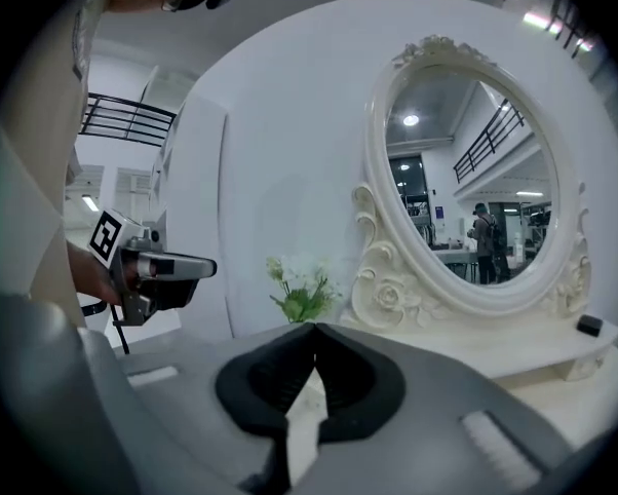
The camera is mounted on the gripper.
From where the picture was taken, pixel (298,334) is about 92 millimeters away.
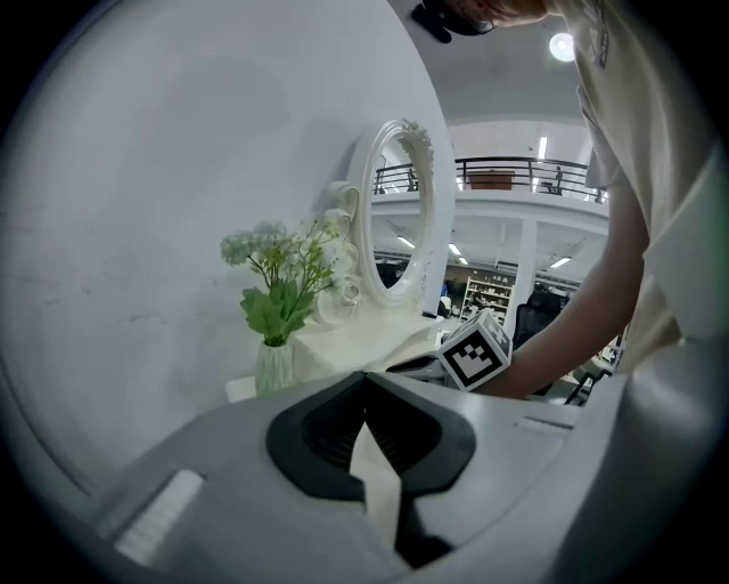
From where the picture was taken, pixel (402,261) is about 759 millimeters away.
